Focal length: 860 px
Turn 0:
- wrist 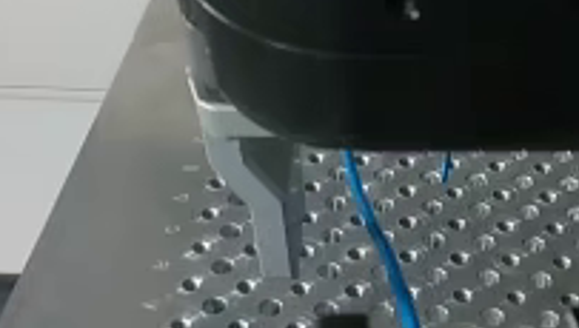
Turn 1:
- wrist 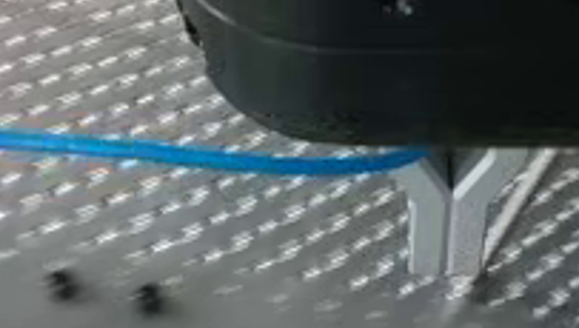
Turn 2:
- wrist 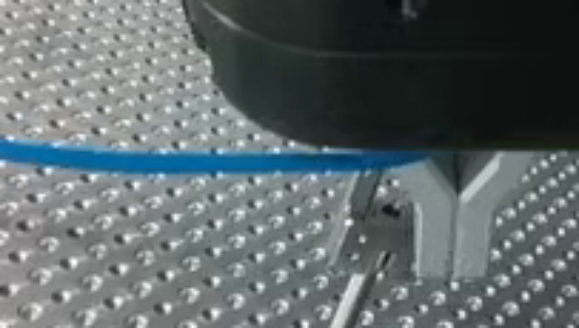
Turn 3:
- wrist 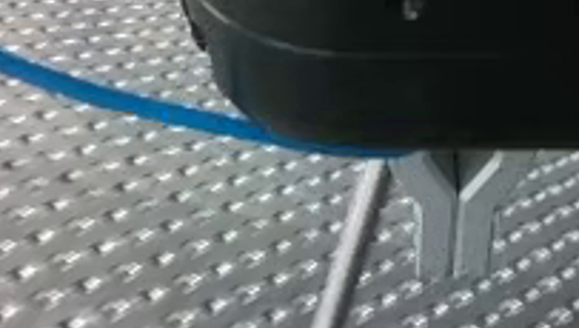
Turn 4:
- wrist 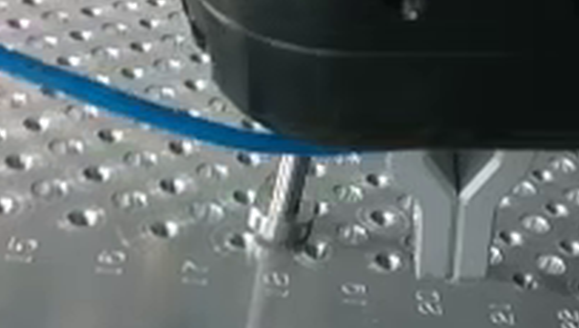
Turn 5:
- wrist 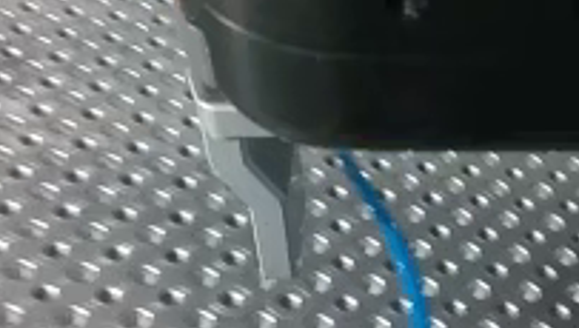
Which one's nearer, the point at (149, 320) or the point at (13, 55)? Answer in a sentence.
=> The point at (149, 320) and the point at (13, 55) differ in depth, and the closer of them is the point at (149, 320).
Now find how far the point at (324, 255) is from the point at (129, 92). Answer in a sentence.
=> The point at (129, 92) and the point at (324, 255) sit about 123 mm from each other.
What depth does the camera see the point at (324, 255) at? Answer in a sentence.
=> Seen from the camera, the point at (324, 255) lies at a depth of 323 mm.
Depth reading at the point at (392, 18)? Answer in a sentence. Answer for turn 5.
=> The range from the camera to the point at (392, 18) is 89 mm.
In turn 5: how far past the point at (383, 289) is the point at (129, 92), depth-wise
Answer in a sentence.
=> The additional distance from the camera to the point at (129, 92), beyond the point at (383, 289), is 75 mm.
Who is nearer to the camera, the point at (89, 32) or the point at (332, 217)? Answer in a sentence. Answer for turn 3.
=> Depth-wise, of the point at (89, 32) and the point at (332, 217), the nearer is the point at (332, 217).
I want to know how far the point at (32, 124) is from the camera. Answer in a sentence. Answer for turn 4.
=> The camera sees the point at (32, 124) at a depth of 261 mm.
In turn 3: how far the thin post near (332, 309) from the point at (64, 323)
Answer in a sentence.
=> The distance from the thin post near (332, 309) to the point at (64, 323) is 96 mm.
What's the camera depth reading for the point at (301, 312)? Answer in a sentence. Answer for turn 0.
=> Looking through the camera, the point at (301, 312) is about 309 mm away.
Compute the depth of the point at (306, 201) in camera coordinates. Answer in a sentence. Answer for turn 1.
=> The camera sees the point at (306, 201) at a depth of 373 mm.
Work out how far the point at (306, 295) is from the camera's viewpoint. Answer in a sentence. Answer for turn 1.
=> From the look of it, the point at (306, 295) is 336 mm from the camera.
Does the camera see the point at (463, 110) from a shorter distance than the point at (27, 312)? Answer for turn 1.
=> yes
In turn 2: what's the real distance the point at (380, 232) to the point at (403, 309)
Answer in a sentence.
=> Taking depth into account, the point at (380, 232) and the point at (403, 309) are 166 mm apart.
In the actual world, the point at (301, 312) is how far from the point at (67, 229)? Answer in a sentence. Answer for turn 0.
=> distance from the point at (301, 312) to the point at (67, 229) is roughly 102 mm
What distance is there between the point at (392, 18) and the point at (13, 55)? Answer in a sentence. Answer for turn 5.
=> The point at (392, 18) and the point at (13, 55) sit about 344 mm from each other.
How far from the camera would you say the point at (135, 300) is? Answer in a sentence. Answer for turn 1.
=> The distance from the camera to the point at (135, 300) is 318 mm.
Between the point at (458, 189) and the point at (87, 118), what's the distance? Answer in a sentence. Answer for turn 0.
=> As the crow flies, the point at (458, 189) to the point at (87, 118) is 1356 mm.
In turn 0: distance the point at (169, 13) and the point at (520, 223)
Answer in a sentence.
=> The point at (520, 223) lies at a distance from the point at (169, 13) of about 240 mm.
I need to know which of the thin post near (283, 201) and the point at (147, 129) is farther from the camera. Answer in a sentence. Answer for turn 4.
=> Ranking the thin post near (283, 201) and the point at (147, 129) by depth, the farther comes out as the point at (147, 129).
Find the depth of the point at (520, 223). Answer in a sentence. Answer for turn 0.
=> The camera sees the point at (520, 223) at a depth of 344 mm.
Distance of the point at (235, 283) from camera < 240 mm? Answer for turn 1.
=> no
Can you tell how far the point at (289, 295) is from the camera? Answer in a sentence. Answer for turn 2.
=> The distance from the camera to the point at (289, 295) is 395 mm.
